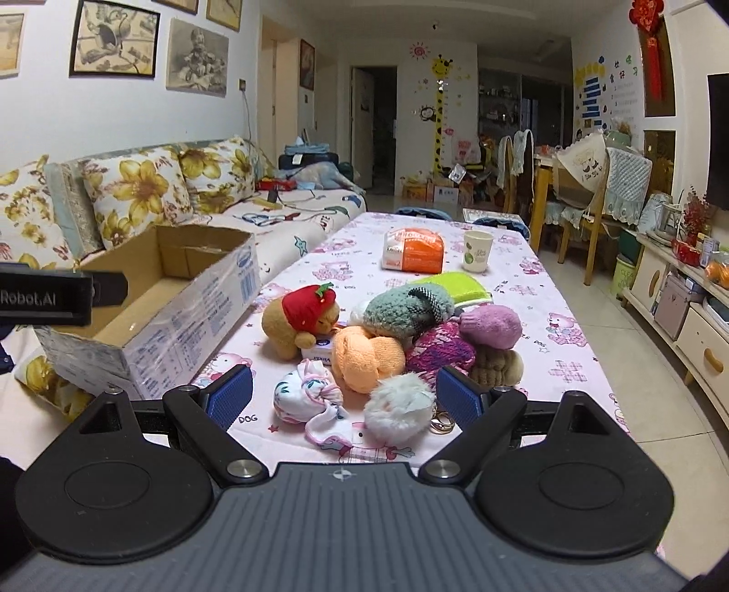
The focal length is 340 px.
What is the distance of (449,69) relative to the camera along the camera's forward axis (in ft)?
11.21

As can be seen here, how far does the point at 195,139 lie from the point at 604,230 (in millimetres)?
2427

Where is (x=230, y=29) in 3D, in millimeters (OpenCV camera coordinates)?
(-740, -1691, 1649)

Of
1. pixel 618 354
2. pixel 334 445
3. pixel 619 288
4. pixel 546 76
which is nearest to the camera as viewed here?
pixel 334 445

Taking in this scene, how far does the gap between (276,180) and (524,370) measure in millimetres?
1967

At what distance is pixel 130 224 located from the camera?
1032 millimetres

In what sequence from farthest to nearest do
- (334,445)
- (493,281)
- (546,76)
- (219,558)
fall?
(546,76), (493,281), (334,445), (219,558)

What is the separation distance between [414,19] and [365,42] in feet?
3.27

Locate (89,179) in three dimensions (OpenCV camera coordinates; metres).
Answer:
(-0.923, -0.394, 0.928)

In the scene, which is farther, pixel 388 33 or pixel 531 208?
pixel 388 33

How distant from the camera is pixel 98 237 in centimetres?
102.7

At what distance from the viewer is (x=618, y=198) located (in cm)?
135.2

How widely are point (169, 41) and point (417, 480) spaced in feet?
6.58

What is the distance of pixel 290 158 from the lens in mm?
2150

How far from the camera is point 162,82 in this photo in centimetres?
131.4

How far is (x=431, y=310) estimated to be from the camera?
1.070ft

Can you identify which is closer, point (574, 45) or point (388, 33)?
point (574, 45)

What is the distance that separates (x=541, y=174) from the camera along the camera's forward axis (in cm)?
179.9

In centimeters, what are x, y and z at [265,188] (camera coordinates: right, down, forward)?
(-47.3, -60.3, 196.9)

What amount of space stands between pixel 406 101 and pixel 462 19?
1.40 m

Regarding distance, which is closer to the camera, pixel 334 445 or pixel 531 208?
pixel 334 445

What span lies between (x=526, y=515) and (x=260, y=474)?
0.158 feet

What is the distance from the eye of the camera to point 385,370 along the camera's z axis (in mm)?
299
